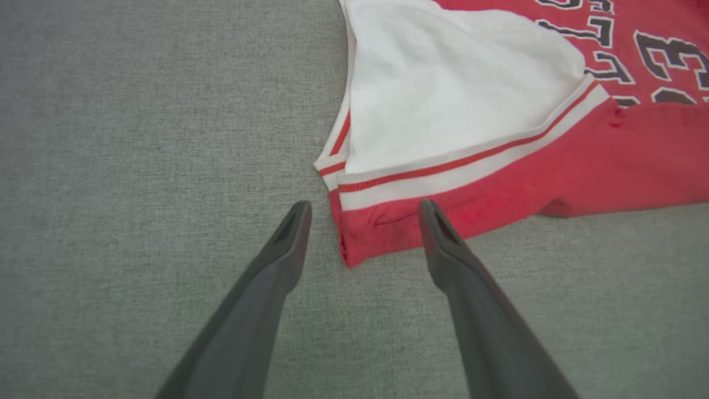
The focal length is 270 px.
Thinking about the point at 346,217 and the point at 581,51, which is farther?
the point at 581,51

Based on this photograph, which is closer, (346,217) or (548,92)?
(346,217)

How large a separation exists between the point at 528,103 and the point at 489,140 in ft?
0.11

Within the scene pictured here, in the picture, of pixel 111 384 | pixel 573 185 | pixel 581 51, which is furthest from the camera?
pixel 581 51

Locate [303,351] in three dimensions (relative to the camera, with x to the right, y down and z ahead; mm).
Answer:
(-22, 72, 119)

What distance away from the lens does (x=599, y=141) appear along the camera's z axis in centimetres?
14.2

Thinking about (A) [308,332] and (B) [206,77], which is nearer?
(A) [308,332]

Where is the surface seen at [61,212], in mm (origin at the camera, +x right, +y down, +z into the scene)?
(-136, 11, 119)

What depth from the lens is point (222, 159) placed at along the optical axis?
131mm

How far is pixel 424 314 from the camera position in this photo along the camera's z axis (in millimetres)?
127

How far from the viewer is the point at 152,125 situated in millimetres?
132

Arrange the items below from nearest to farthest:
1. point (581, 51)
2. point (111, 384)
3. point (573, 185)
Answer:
point (111, 384) < point (573, 185) < point (581, 51)

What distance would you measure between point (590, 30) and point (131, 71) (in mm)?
288

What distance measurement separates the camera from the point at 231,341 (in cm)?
5.8

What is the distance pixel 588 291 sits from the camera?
13.8 centimetres

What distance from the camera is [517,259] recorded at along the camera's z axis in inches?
5.38

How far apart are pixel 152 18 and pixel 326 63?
0.10m

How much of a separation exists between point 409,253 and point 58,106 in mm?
194

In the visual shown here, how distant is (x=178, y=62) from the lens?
5.62 inches

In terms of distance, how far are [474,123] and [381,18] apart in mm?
75

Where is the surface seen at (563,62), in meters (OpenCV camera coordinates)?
(0.120, -0.072, 0.150)

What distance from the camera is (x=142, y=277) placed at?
0.384 ft

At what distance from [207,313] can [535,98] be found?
0.640 feet
